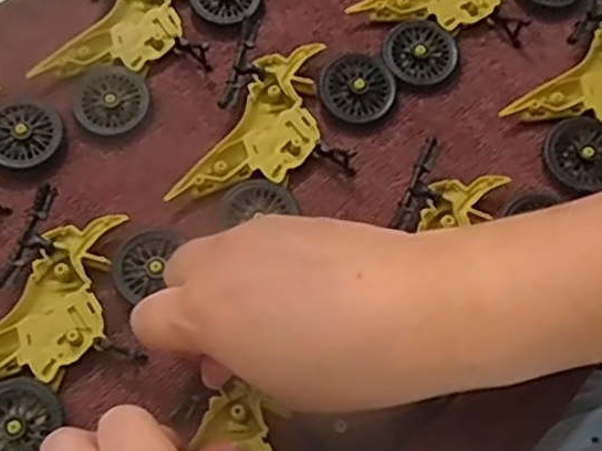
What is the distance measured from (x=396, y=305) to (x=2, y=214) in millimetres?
198

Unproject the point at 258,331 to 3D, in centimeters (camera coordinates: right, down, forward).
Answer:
(-1.4, 3.4, 23.8)

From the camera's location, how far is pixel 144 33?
1.214 ft

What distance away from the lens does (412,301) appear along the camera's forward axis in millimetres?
229

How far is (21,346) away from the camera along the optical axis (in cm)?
30.1

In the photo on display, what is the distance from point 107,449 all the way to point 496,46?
27.0cm

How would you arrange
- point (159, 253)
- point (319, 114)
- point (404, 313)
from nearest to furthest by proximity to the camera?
point (404, 313) < point (159, 253) < point (319, 114)

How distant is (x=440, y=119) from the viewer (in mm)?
366

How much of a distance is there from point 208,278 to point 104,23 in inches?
7.18

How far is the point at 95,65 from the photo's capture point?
361 mm

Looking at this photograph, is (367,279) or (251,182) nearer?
(367,279)

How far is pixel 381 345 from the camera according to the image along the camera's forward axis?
0.749 ft

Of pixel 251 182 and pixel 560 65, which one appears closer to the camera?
pixel 251 182

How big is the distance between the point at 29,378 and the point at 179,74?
0.163m

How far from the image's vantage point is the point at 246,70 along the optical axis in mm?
356

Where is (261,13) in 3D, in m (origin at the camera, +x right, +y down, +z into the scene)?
(-0.020, -0.110, 0.386)

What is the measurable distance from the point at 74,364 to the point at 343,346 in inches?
5.17

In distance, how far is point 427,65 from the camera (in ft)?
1.219

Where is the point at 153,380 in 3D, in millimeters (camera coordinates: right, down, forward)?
(-61, 64, 305)

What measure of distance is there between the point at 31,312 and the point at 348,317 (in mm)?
149

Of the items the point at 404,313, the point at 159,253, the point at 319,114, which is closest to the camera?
the point at 404,313

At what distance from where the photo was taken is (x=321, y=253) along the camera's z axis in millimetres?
243

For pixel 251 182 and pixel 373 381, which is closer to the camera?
pixel 373 381
